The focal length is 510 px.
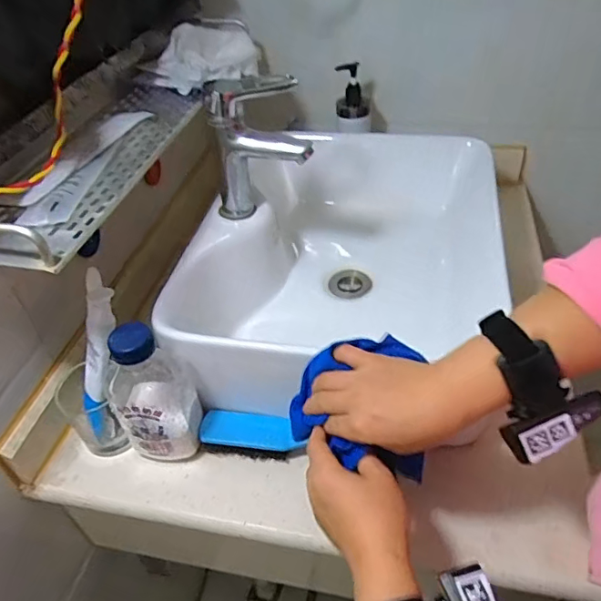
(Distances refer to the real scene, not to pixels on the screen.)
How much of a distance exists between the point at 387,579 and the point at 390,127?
2.681 ft

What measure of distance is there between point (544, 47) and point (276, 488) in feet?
2.80

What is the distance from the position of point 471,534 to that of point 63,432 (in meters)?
0.45

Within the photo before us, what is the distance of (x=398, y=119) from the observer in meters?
0.94

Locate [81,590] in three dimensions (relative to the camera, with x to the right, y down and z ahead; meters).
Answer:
(-0.460, 0.610, 1.062)

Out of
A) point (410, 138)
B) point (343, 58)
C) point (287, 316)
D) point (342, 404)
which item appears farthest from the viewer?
point (343, 58)

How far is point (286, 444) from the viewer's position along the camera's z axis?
0.53 meters

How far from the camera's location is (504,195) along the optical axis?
0.95m

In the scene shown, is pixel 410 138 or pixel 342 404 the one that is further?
pixel 410 138

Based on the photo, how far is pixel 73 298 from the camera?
0.61 meters

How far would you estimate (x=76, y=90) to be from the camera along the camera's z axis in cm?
53.4

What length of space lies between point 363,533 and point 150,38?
0.66 meters

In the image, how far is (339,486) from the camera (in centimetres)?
38.5

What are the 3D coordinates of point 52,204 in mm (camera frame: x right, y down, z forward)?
(-221, -85, 449)

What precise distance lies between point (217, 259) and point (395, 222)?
1.039ft

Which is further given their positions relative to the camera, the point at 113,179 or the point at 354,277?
the point at 354,277

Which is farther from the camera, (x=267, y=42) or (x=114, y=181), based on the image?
(x=267, y=42)

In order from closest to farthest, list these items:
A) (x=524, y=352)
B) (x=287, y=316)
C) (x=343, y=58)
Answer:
(x=524, y=352) → (x=287, y=316) → (x=343, y=58)

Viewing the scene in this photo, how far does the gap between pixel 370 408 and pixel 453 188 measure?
534 mm

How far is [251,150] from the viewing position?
60.5cm

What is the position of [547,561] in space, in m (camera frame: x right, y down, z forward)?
(0.223, 0.235, 0.455)

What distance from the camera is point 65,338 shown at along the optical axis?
60.3 cm

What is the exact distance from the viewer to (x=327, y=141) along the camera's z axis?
0.85m
